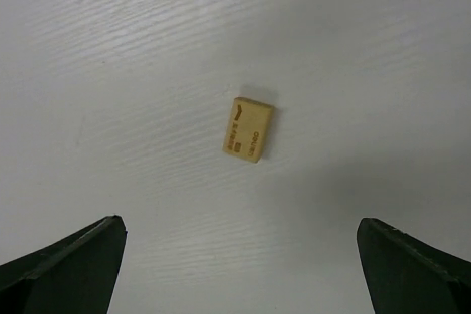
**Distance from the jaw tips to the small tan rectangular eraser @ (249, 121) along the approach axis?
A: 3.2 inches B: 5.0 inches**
A

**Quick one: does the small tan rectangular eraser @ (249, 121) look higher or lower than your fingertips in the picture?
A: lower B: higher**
B

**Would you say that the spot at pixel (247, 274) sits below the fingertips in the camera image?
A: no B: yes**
B

